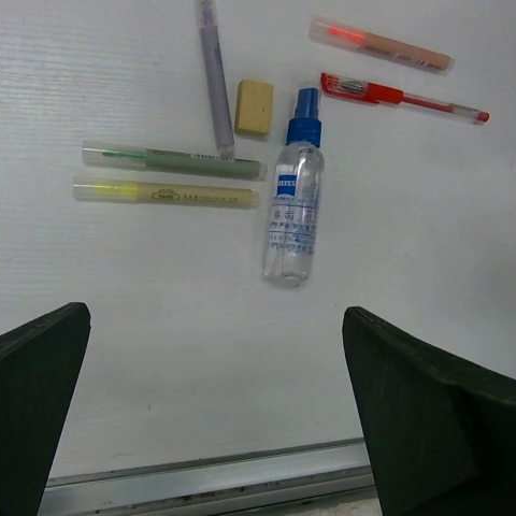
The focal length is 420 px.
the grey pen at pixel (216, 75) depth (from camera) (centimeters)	27.0
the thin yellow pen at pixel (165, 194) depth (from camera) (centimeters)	26.5
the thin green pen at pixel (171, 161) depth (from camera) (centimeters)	26.6
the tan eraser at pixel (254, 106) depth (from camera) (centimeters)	27.4
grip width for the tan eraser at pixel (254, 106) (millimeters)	23
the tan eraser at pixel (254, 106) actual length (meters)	0.036
